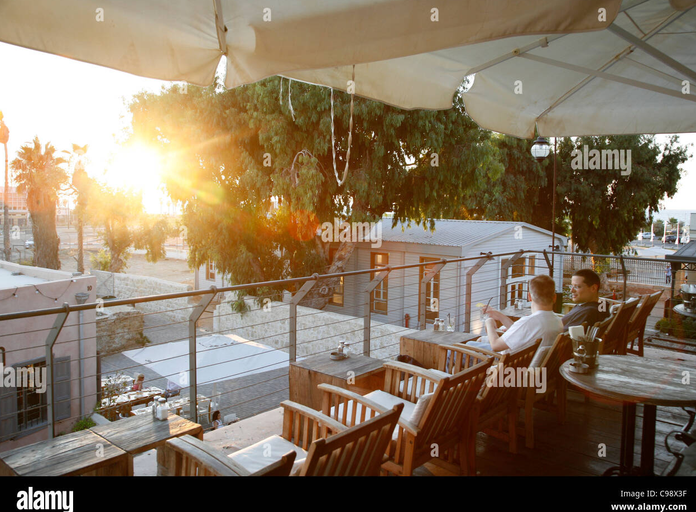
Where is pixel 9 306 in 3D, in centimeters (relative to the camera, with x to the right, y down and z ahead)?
(-892, 133, 1261)

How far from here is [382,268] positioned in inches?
183

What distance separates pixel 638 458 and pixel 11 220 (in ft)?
261

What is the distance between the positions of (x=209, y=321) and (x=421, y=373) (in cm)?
2391

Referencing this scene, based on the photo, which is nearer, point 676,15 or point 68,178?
point 676,15

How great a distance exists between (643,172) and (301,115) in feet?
56.6

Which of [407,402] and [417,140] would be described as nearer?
[407,402]

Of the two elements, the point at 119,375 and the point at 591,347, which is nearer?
the point at 591,347

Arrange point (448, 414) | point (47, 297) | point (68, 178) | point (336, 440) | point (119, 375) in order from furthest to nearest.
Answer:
point (68, 178) → point (119, 375) → point (47, 297) → point (448, 414) → point (336, 440)

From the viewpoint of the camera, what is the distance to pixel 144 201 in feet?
73.9

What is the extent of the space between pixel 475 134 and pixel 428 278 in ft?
39.5

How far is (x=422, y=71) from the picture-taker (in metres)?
2.72

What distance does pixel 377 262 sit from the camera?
20021 millimetres

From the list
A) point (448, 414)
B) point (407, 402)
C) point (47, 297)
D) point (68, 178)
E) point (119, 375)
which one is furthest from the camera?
point (68, 178)

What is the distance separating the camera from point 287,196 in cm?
1598

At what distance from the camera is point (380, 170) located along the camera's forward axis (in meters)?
15.9

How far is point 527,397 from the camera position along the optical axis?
3.32m

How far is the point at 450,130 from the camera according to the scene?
15533 mm

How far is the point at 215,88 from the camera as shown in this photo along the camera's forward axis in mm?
16120

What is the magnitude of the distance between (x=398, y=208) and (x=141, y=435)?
15427 millimetres

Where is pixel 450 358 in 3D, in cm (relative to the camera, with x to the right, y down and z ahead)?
(88, 88, 409)

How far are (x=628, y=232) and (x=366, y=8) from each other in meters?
27.1

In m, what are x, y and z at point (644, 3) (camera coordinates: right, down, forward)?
(1.65, -1.41, 2.65)
